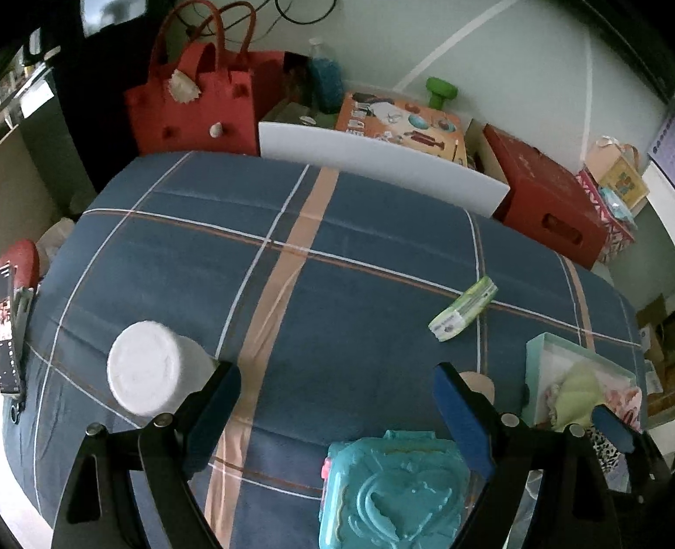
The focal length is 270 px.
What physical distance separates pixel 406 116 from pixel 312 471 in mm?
543

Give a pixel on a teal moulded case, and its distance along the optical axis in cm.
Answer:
(396, 494), 9.6 cm

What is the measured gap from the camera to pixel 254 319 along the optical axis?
0.22 m

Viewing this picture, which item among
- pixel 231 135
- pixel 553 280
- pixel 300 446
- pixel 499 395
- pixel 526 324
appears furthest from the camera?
pixel 231 135

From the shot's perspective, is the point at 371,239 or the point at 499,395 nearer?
the point at 499,395

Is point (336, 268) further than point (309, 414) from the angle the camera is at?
Yes

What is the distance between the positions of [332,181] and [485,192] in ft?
0.81

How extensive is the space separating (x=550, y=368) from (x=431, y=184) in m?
0.31

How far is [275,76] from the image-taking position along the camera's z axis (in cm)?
35.7

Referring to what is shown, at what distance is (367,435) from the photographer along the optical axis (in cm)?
18.5

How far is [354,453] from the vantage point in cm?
10.9

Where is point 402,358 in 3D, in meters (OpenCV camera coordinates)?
(0.058, 0.074, 0.223)

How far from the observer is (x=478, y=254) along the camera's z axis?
0.31 meters

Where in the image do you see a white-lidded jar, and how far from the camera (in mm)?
(146, 372), 102 mm

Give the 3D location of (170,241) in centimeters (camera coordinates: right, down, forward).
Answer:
(-18.5, -3.9, 25.4)

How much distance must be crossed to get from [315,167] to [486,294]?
27.6 cm

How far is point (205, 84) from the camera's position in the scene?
12.34 inches

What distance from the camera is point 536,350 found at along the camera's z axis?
0.22 meters

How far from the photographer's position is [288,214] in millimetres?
297
